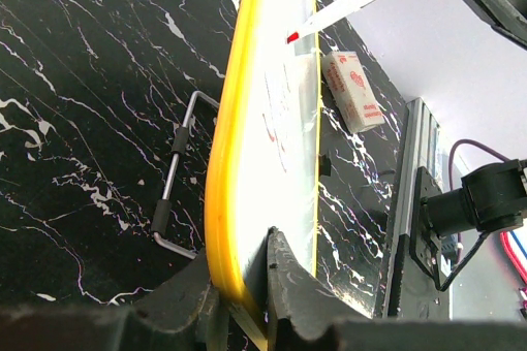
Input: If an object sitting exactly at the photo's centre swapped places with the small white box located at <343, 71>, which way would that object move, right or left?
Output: right
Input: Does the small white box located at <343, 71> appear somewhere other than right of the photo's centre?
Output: no
